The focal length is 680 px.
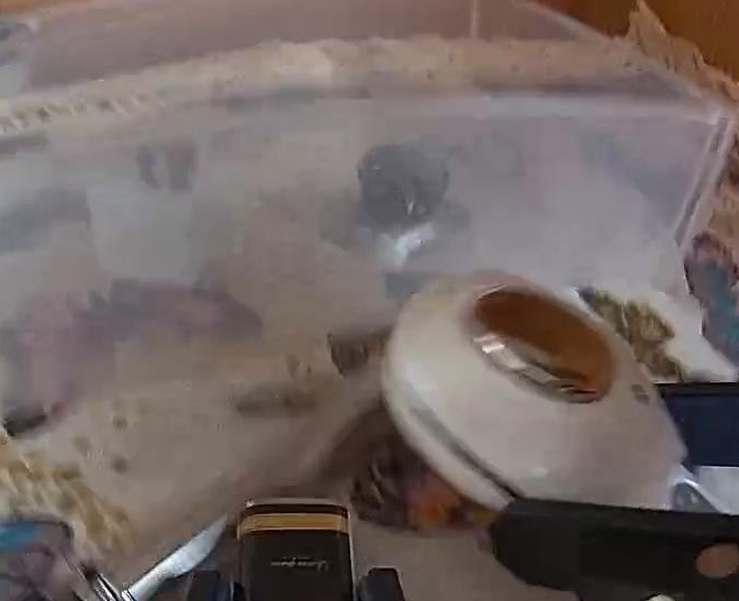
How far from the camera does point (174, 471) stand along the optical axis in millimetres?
150

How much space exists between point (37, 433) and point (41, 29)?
18.4cm

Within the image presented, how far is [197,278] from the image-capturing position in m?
0.16

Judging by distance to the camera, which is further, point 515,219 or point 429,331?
point 515,219

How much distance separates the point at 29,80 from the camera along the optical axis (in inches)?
10.81

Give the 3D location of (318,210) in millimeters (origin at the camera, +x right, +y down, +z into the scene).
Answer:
(-12, -22, 163)

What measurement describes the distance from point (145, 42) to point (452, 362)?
243 millimetres

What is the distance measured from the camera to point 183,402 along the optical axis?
167mm

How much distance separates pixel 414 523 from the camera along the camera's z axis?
14.6cm

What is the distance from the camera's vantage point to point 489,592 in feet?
0.44

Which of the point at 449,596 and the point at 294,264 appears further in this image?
the point at 294,264

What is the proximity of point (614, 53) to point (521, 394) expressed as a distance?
187mm

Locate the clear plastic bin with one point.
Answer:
[298,151]

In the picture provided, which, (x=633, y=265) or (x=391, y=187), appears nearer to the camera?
(x=391, y=187)

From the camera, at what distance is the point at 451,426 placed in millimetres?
116

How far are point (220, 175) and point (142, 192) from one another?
0.057 feet

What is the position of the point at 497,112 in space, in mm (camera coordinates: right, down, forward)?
(33, -49, 166)

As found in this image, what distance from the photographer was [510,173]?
0.18 m
